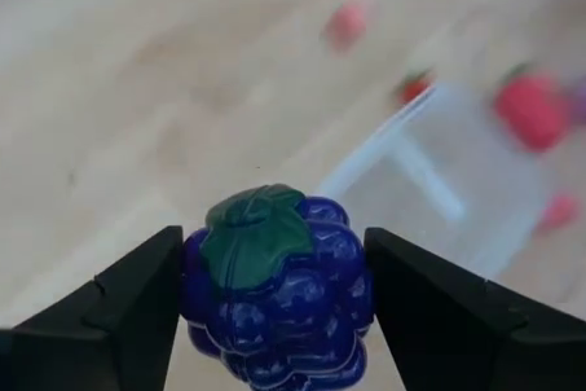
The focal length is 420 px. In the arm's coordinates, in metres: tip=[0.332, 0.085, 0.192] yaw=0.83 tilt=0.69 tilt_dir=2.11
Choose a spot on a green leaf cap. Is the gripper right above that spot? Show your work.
Green leaf cap: pixel (259, 238)
Going straight down, the gripper lands at: (281, 251)
Gap right in the picture ≈ -0.011 m
Gap up in the picture ≈ 0.000 m
Picture right, in the arm's axes = (cos(yaw), sin(yaw)) = (cos(0.83), sin(0.83)) = (0.675, 0.738)
Picture up, in the arm's axes = (-sin(yaw), cos(yaw)) = (-0.738, 0.675)
Move = gap right × picture right + gap up × picture up = -0.011 × (0.675, 0.738) + 0.000 × (-0.738, 0.675) = (-0.007, -0.008) m
Goal = tip + move = (0.332, 0.085) + (-0.007, -0.008) = (0.325, 0.077) m
Length of the move = √((-0.007)² + (-0.008)²) = 0.011 m
Lined up (within 0.02 m)? 0.011 < 0.02, so yes
